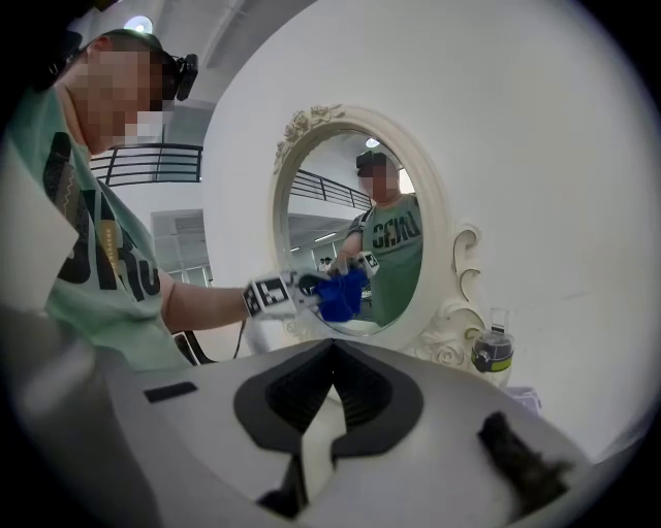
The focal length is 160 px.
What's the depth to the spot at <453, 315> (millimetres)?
213
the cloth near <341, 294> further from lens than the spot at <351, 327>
Nope.
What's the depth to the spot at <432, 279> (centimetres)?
22.7
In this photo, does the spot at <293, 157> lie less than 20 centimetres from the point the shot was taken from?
Nope.
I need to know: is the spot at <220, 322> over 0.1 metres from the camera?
Yep.
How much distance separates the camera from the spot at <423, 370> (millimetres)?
49
